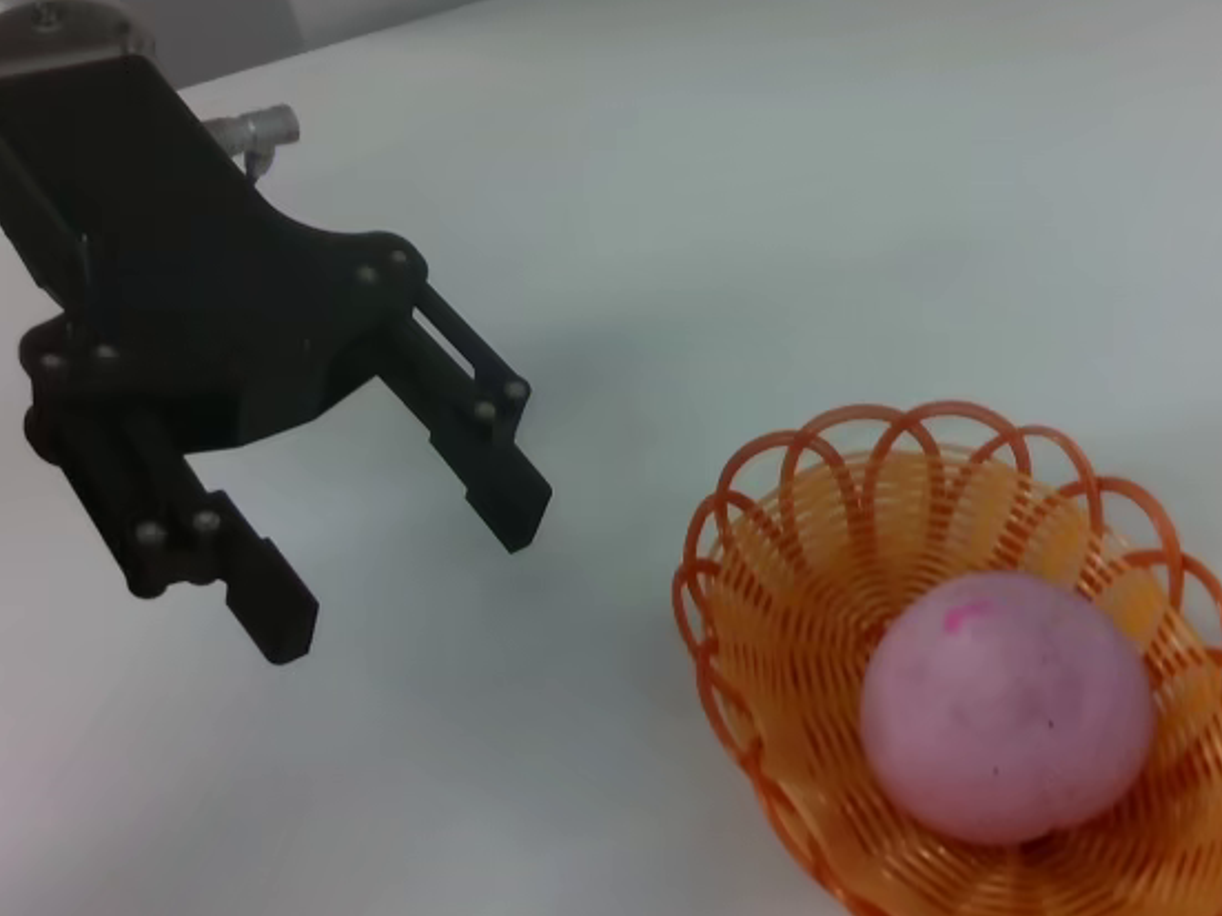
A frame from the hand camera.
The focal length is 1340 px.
> Estimate the distance from the camera to the basket. Give it in millimeters. No need to be exact.
Measured from the camera, the basket is 378 millimeters away.
> Confirm or deny: the peach is wider than 140 millimeters.
no
> If you measured straight from the basket seen at (777,591) to the peach seen at (1005,706) with a ruler, what would you get? Give it in millimeters. No need to be exact.
Going straight from the basket to the peach covers 95 millimeters.
> Tell me how far into the scene the peach sits, measured from the camera. Give it in millimeters. No need to be exact.
The camera is separated from the peach by 298 millimeters.
